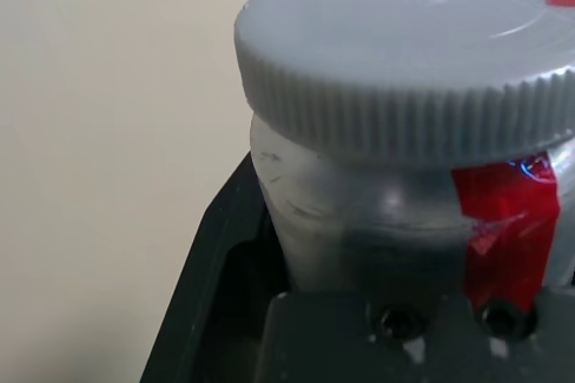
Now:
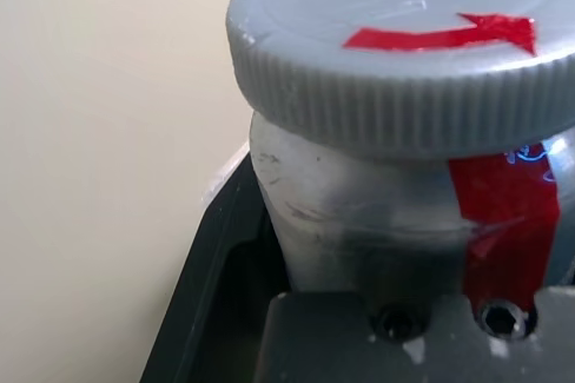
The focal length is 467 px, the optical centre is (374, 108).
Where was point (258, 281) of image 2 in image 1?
on the gripper
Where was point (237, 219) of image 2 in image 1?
on the gripper
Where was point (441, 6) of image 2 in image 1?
moved
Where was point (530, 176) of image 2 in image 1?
on the gripper
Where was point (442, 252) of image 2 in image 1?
on the gripper
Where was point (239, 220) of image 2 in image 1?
on the gripper
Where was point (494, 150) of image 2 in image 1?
on the gripper
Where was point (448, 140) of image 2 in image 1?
on the gripper
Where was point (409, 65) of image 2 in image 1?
moved
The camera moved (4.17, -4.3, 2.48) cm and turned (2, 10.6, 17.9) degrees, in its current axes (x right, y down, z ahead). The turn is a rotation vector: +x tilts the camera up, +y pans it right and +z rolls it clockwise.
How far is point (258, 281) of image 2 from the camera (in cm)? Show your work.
Match in image 1: it moves with the camera, so can't triangulate
Depth ≈ 8.4 cm
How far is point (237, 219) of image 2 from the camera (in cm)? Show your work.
Match in image 1: it moves with the camera, so can't triangulate
Depth ≈ 8.5 cm
